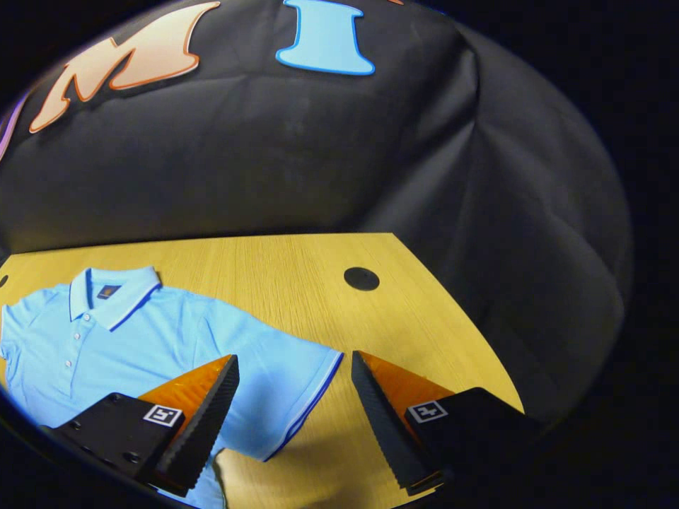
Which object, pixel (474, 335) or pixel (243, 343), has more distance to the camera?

Pixel (474, 335).

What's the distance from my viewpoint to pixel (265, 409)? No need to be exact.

15 cm.

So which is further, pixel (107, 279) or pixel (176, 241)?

Pixel (176, 241).

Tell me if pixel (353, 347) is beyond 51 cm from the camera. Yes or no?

No.

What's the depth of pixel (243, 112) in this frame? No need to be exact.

25 cm.

